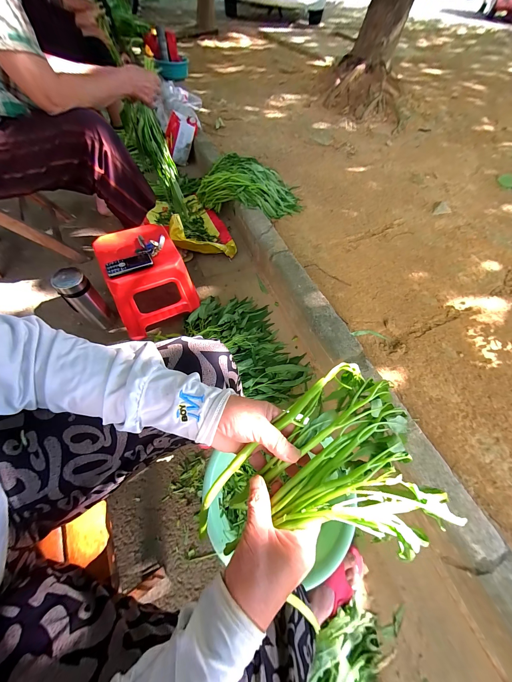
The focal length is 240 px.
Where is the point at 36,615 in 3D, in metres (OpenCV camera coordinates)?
(-0.225, 0.281, 0.242)

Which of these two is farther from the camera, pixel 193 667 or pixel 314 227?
pixel 314 227

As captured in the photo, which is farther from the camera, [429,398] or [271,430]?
[429,398]

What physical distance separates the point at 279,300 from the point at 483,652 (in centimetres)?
102.1

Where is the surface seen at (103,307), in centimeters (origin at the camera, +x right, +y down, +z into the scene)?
(-50.1, -11.0, 77.9)

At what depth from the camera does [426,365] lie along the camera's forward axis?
777 millimetres

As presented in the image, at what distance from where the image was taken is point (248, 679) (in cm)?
22.0

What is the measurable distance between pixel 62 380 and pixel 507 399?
1.09 meters

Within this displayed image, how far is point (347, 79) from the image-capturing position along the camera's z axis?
5.942 feet

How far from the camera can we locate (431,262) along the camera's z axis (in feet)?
3.39

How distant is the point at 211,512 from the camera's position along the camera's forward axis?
56.8 cm

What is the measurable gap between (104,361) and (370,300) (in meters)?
0.91

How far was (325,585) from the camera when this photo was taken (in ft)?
1.63

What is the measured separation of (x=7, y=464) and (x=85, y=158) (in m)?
0.81

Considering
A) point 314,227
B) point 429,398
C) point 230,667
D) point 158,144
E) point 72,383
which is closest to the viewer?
point 230,667

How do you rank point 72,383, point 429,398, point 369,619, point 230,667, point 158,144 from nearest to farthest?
point 230,667 < point 72,383 < point 369,619 < point 429,398 < point 158,144

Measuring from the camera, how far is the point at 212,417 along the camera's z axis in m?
0.26

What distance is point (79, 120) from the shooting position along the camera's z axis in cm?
62.0

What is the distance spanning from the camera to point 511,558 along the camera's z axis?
1.585 ft

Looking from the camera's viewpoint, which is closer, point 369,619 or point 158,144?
point 369,619

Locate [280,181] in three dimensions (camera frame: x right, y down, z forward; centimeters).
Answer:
(12.9, -85.2, 126.4)

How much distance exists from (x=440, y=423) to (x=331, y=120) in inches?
81.69

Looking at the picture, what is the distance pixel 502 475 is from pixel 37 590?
3.148ft
